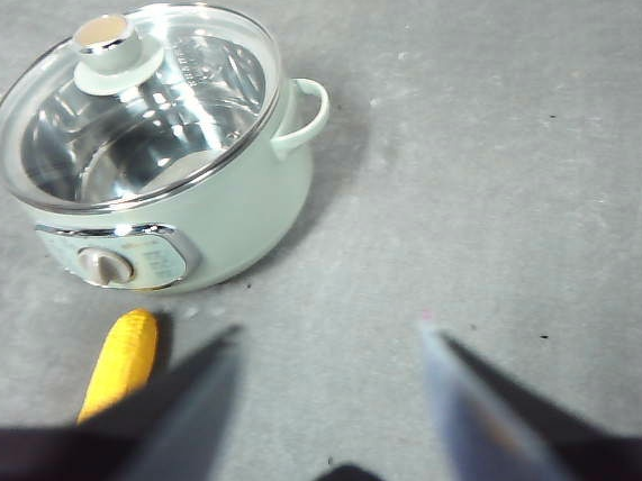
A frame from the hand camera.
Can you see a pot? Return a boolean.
True
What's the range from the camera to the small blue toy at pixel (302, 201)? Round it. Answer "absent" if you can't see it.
absent
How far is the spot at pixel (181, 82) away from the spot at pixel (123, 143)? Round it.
8 cm
